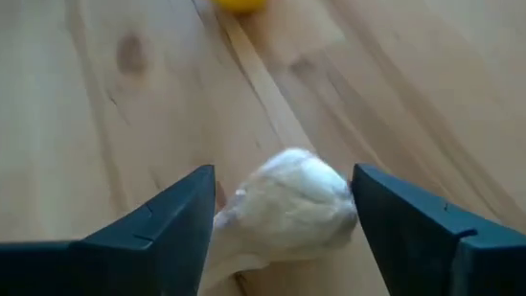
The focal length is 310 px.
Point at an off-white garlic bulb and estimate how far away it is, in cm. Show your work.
Location: (285, 219)
Edges: (255, 172), (281, 260)
Span in pixels = √((281 − 255)² + (260 − 172)²) = 92 px
Real span ≈ 3.1 cm
Distance = focal length × real span / span in pixels = 310 × 3.1 / 92 = 10.4 cm
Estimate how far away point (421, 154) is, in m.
0.128
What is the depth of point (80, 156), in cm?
16.1
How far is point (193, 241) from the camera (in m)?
0.078
